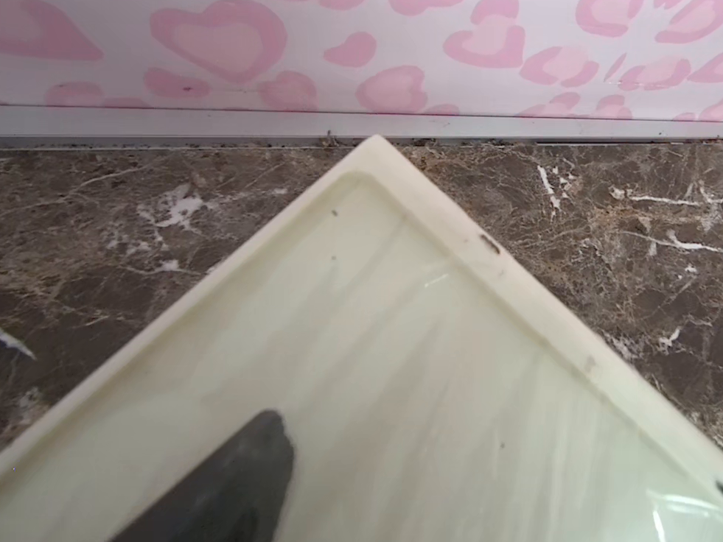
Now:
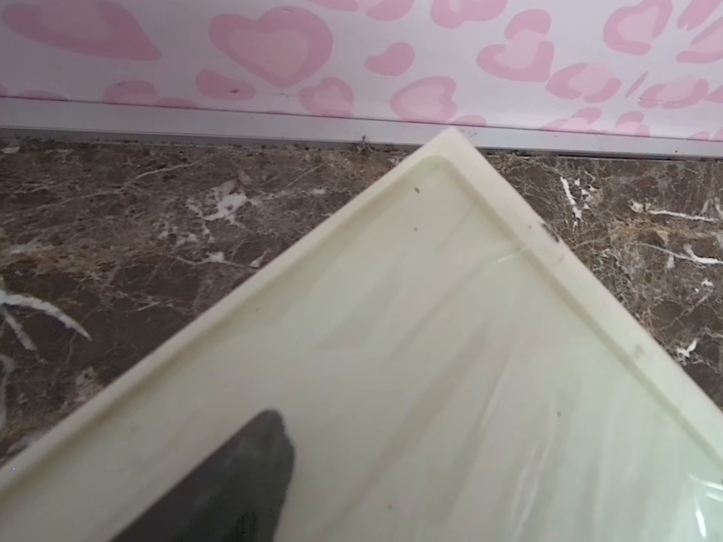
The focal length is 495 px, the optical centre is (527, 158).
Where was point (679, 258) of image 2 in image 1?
[661, 244]
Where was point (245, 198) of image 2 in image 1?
[201, 202]
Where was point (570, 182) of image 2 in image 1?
[548, 171]
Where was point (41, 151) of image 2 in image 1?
out of view
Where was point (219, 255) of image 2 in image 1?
[173, 263]
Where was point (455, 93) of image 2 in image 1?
[424, 83]
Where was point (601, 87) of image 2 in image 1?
[577, 71]
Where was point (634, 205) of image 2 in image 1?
[615, 191]
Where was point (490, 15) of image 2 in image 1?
[453, 1]
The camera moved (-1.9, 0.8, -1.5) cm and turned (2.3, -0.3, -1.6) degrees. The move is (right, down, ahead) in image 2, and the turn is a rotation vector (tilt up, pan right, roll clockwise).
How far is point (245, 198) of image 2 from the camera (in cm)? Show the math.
Match in image 1: (201, 202)
Lens distortion: small
Corrected for the turn = (201, 202) rotated by (-2.3, 0.3, 1.6) degrees = (202, 213)
Parallax in x = 202 - 245 = -43 px
Pixels from centre = 202 - 527 = -325 px
Depth = (focal length × move right - pixels from centre × move ahead) / parallax = (495 × (-1.9) - (-325) × (-1.5)) / (-43) = (-940.5 - 487.5) / (-43) = -1428 / (-43) = 33.2 cm
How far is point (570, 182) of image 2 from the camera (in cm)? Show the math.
Match in image 1: (548, 171)
Lens distortion: small
Corrected for the turn = (548, 171) rotated by (-2.3, 0.3, 1.6) degrees = (550, 192)
Parallax in x = 550 - 570 = -20 px
Pixels from centre = 550 - 527 = 23 px
Depth = (focal length × move right - pixels from centre × move ahead) / parallax = (495 × (-1.9) - 23 × (-1.5)) / (-20) = (-940.5 - (-34.5)) / (-20) = -906 / (-20) = 45.3 cm
